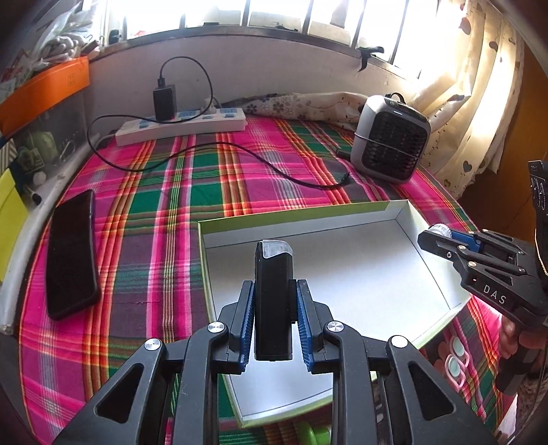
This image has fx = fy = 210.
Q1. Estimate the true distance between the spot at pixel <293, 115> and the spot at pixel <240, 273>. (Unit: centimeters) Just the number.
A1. 39.4

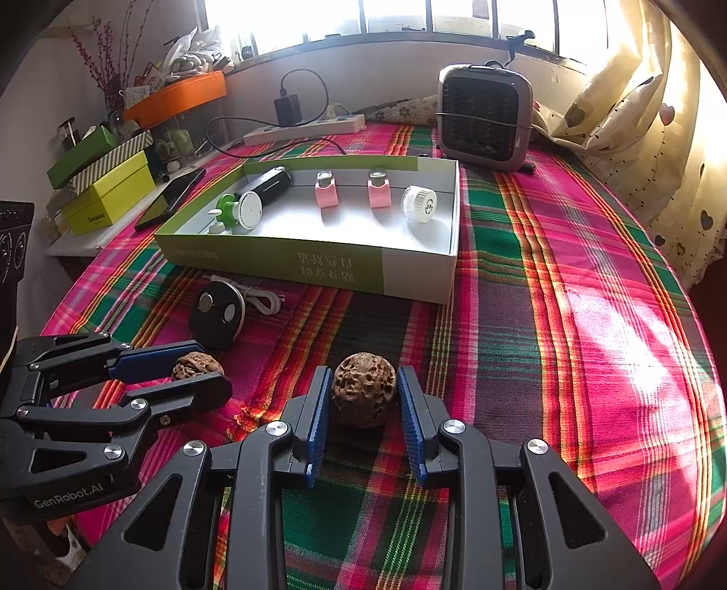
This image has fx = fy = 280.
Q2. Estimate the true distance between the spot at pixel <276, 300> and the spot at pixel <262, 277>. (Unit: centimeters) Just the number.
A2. 3.7

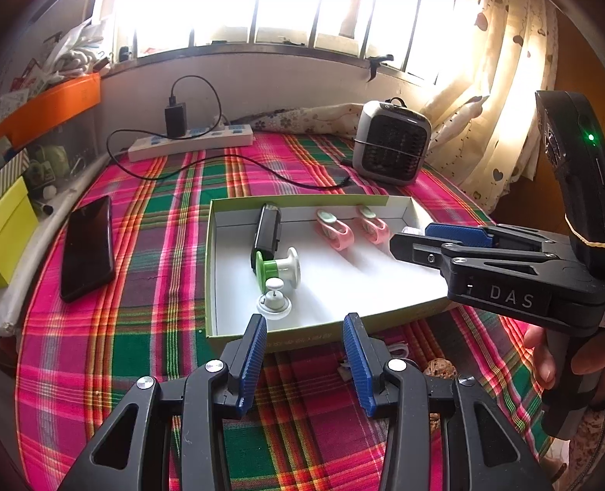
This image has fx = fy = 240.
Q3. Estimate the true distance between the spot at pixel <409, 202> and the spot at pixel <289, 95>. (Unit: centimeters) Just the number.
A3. 40.6

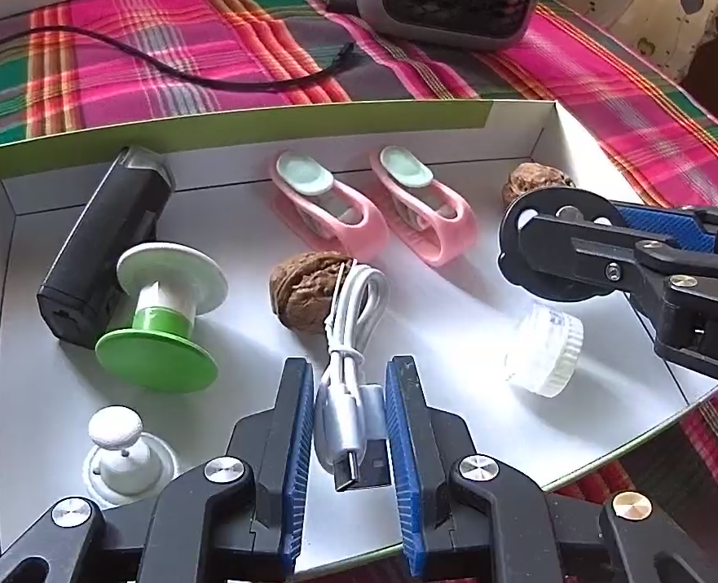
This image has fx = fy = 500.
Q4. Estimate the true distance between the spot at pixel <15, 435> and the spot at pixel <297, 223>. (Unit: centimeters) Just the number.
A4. 12.1

